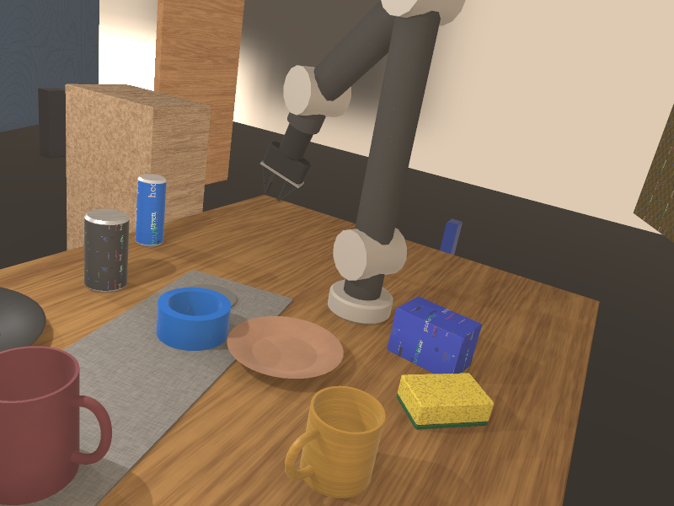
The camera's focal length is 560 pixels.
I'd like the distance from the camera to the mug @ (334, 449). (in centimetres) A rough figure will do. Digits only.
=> 56
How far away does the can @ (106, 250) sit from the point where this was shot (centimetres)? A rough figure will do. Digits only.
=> 87
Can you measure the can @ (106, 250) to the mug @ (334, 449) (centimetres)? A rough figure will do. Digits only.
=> 51
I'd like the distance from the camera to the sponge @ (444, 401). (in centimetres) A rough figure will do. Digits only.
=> 71
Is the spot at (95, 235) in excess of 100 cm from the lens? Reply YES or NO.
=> NO.
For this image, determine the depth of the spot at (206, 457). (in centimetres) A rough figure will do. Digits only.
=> 60
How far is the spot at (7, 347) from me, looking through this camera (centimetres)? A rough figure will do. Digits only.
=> 71
